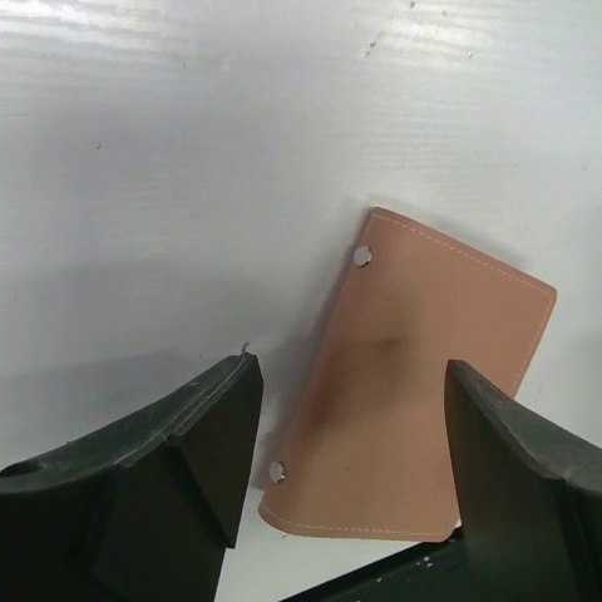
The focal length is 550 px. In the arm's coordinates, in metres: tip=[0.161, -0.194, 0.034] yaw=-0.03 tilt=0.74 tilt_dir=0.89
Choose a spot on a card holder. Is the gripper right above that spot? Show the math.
Card holder: pixel (435, 306)
Where the gripper would land: (319, 341)
Offset right in the image ≈ 0.037 m
Offset up in the image ≈ 0.008 m
Image right, in the arm's axes = (cos(yaw), sin(yaw)) = (cos(-0.03), sin(-0.03)) = (1.000, -0.030)
Image up, in the arm's axes = (-sin(yaw), cos(yaw)) = (0.030, 1.000)
Move = offset right × image right + offset up × image up = 0.037 × (1.000, -0.030) + 0.008 × (0.030, 1.000) = (0.037, 0.007) m
Target = tip + move = (0.161, -0.194) + (0.037, 0.007) = (0.198, -0.187) m
Length of the move = √(0.037² + 0.007²) = 0.038 m
Lined up (within 0.02 m)? 0.038 ≥ 0.02, so no
